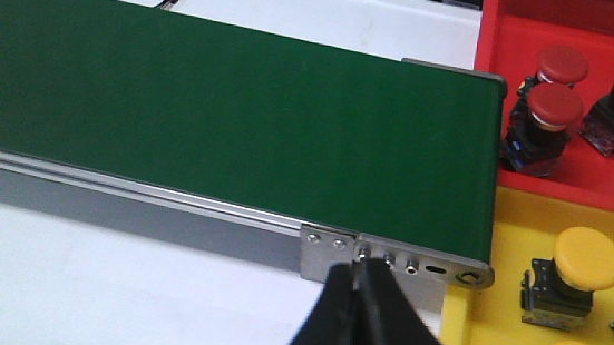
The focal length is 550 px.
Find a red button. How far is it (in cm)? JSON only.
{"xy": [563, 65], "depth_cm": 40.1}
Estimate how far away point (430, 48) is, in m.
0.52
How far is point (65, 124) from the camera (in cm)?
34.8
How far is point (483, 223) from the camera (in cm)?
32.4
